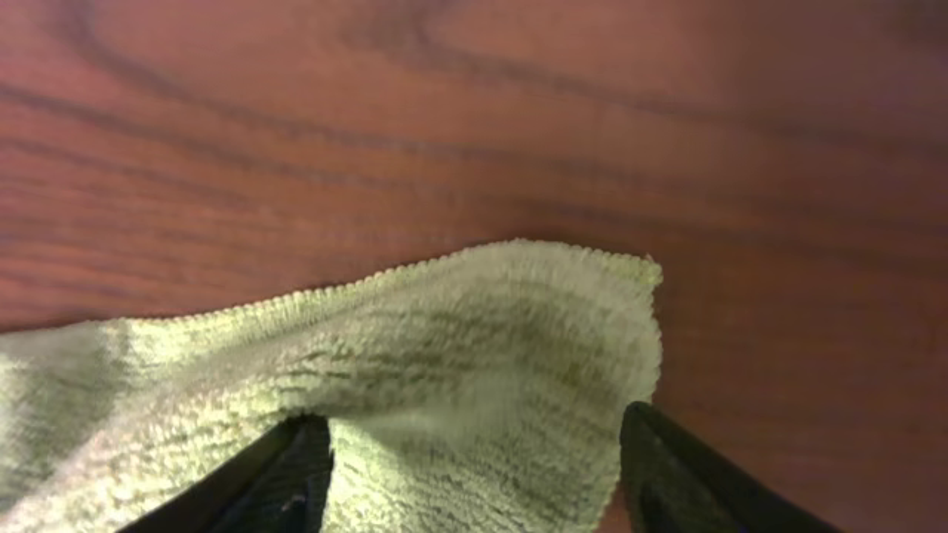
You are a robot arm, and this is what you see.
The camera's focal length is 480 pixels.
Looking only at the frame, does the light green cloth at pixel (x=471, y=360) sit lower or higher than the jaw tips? higher
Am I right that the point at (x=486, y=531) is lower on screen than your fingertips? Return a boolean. true
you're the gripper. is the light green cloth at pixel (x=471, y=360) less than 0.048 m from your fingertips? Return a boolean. true
